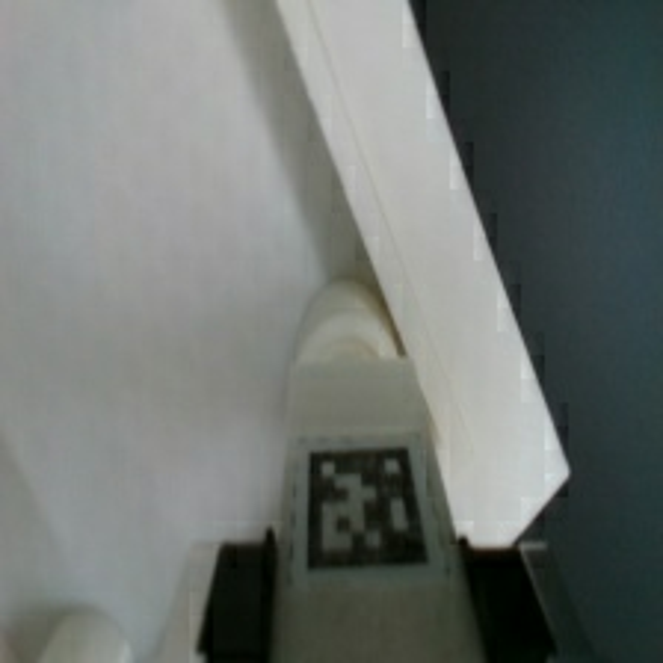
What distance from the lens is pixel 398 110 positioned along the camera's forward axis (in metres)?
0.119

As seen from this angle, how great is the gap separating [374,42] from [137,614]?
0.136 meters

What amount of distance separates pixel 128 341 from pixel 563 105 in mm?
146

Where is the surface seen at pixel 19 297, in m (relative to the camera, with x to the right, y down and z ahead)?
(-0.102, -0.005, 0.151)

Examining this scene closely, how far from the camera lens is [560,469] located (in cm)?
13.3

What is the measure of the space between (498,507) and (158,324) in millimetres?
110

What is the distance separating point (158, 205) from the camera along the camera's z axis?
0.148m

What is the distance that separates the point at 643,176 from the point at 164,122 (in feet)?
0.502

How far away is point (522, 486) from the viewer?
13.3 centimetres

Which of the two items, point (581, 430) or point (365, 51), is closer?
point (365, 51)

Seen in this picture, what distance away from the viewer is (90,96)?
0.470 ft

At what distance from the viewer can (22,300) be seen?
0.497ft

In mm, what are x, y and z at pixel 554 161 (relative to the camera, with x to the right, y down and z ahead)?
(70, -30, 151)

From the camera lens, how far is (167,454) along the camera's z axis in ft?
0.521

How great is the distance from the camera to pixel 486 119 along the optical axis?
0.148m

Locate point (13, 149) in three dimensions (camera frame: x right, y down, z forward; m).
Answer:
(-0.100, -0.031, 0.145)

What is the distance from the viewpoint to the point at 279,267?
0.150 metres

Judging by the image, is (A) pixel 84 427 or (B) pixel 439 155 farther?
(A) pixel 84 427

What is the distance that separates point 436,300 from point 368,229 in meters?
0.021

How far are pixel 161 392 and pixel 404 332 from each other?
0.083 m
